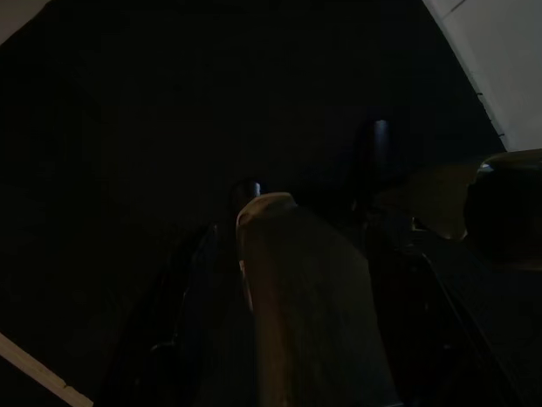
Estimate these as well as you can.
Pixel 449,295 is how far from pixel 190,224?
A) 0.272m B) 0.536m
B
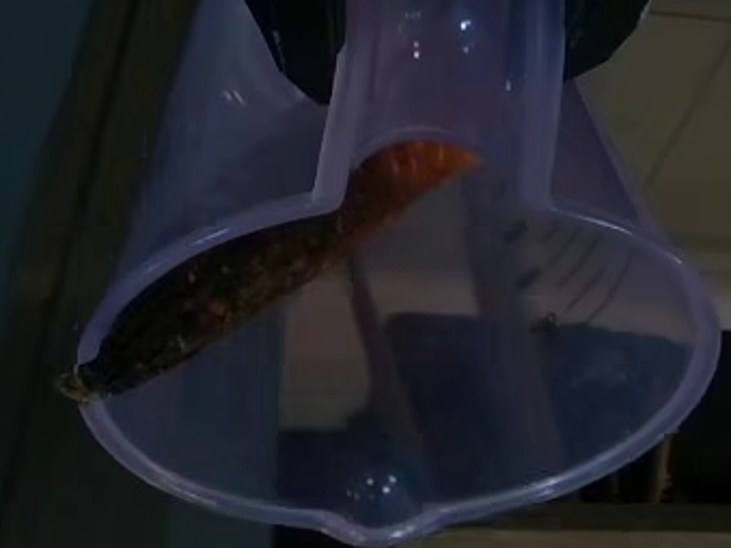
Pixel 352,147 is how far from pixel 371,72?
0.008m
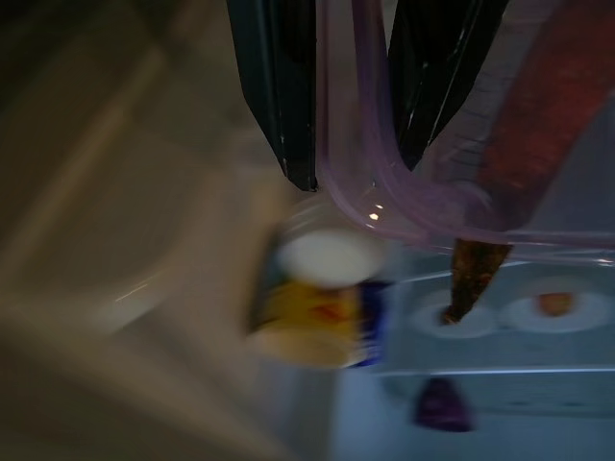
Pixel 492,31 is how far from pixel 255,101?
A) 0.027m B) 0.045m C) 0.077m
B
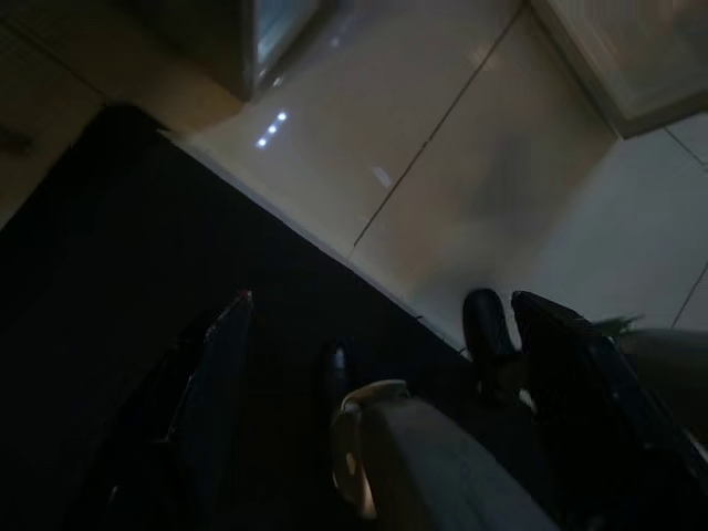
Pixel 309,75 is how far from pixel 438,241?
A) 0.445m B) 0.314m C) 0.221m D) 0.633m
B
